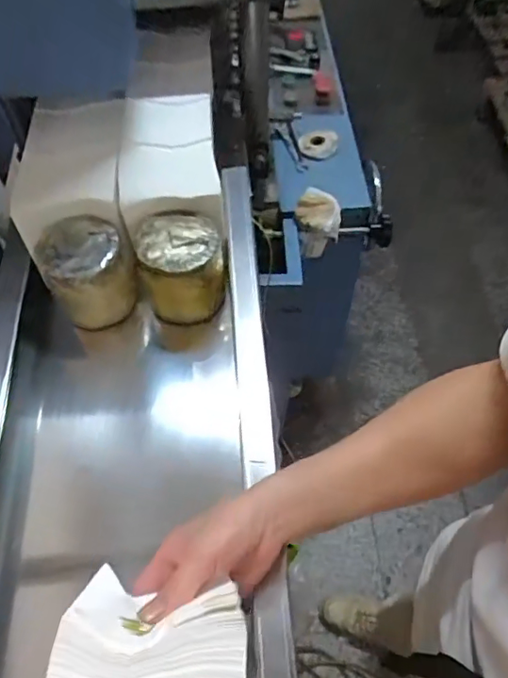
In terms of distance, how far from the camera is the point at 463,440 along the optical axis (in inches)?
17.28

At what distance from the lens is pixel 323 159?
42.86 inches

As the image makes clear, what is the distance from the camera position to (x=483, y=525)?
538mm

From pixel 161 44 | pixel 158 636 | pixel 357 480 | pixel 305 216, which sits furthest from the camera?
pixel 305 216

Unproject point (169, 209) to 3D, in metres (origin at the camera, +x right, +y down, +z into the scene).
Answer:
(-0.099, -0.147, 0.631)

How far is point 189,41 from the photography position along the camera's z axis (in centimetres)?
77.8

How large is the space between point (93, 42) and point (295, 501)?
73.2cm

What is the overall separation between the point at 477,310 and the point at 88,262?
68.26 inches

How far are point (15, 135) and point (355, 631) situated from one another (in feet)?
4.105

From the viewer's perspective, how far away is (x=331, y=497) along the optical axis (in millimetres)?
417

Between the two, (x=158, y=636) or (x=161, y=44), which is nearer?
(x=158, y=636)

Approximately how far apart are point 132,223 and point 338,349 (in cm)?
117.7

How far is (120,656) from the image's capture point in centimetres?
28.8

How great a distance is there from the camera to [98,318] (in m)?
0.647

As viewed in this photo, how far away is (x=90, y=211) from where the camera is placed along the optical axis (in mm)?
631

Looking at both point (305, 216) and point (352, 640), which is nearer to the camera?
point (305, 216)

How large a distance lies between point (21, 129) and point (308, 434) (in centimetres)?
117.6

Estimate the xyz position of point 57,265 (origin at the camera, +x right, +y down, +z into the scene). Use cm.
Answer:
(-22.6, -8.2, 61.5)

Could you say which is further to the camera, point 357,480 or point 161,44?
point 161,44

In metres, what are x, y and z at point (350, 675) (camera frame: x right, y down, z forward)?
(0.233, 0.814, 1.214)

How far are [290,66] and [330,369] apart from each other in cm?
84.5

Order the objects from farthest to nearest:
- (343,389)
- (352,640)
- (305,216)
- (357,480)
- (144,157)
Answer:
(343,389), (352,640), (305,216), (144,157), (357,480)

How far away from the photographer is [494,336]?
195.7 cm
